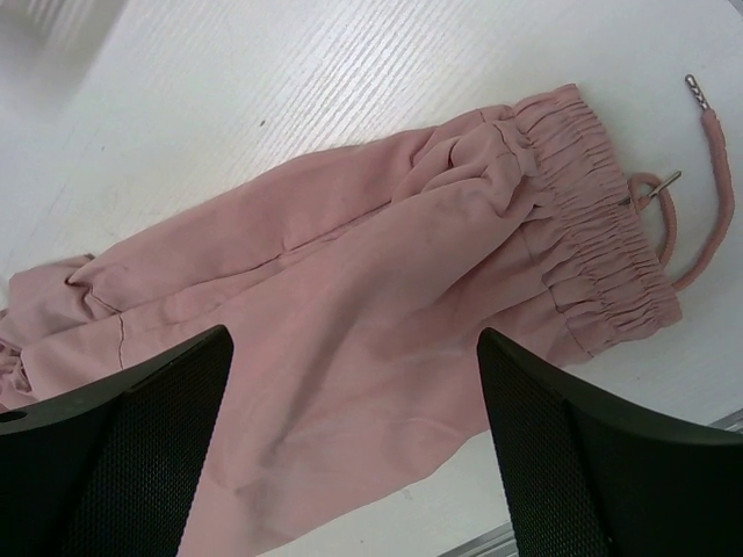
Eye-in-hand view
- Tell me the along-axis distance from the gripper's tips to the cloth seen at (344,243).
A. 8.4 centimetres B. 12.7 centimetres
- A.
